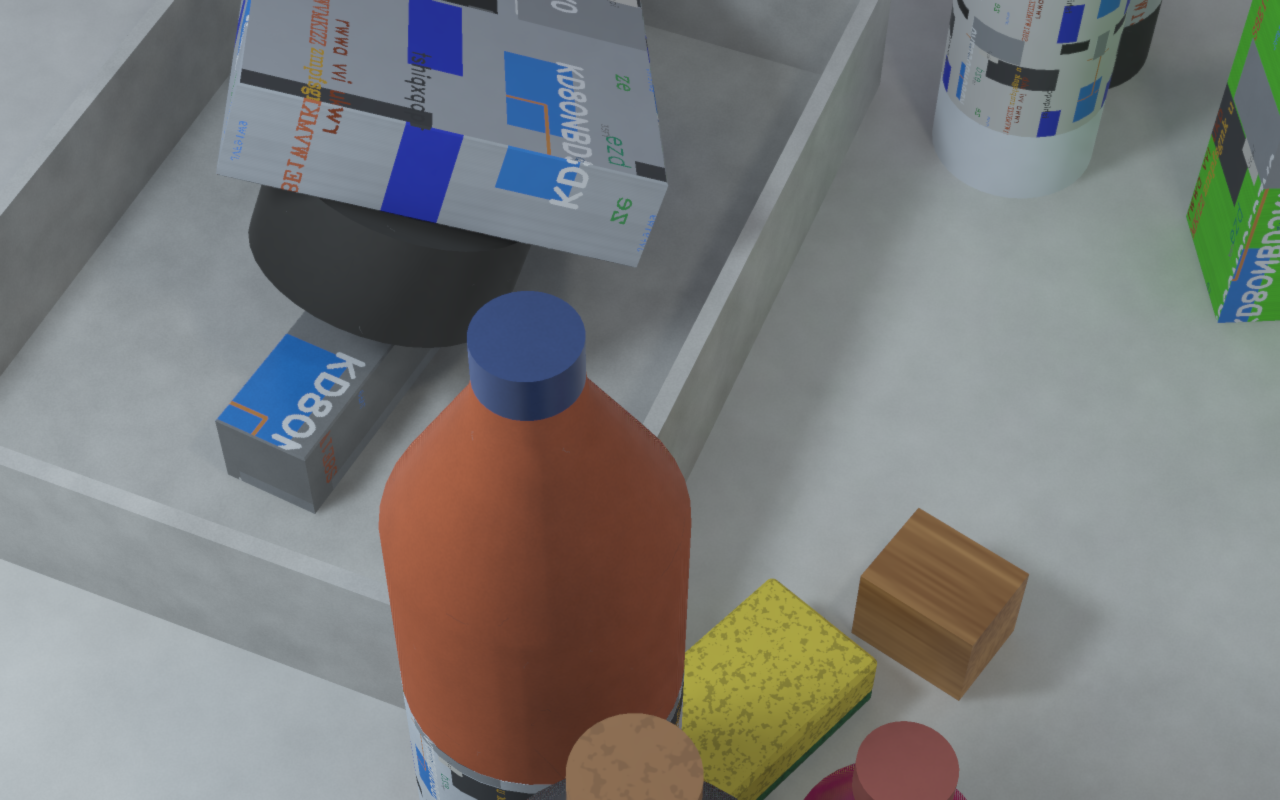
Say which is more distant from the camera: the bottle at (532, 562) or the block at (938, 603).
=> The block.
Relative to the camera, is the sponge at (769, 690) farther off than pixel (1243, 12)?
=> No.
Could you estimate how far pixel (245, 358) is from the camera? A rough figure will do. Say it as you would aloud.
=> Ninety-three centimetres.
